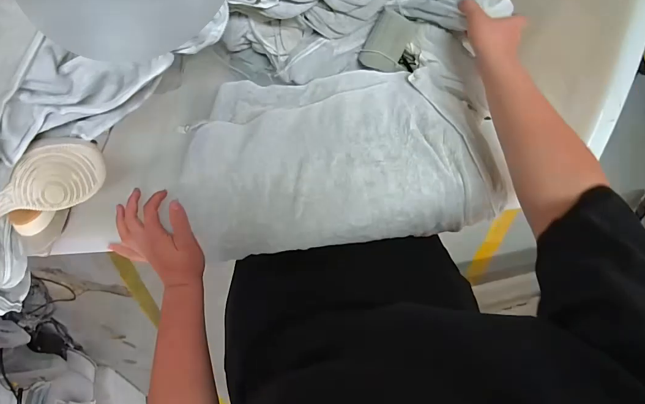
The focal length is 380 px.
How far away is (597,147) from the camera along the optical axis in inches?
17.29

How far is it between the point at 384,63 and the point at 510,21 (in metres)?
0.251

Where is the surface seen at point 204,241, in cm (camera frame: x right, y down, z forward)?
(-15.7, 5.4, 48.5)

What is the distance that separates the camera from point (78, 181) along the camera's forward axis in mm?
424

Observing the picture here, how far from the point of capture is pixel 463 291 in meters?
0.523

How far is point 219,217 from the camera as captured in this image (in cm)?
47.7

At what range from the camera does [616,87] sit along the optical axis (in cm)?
37.0

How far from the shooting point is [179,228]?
0.473 m

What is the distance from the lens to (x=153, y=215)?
47.9 centimetres

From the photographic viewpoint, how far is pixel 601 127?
0.416 metres

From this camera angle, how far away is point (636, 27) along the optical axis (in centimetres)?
30.5

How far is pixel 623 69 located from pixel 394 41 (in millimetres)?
400

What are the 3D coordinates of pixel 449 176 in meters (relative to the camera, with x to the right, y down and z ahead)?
(0.170, -0.034, 0.487)

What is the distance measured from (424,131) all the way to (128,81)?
407 millimetres

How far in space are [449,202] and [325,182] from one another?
0.541 ft

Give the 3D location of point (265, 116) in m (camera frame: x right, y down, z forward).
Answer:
(-0.088, -0.130, 0.563)
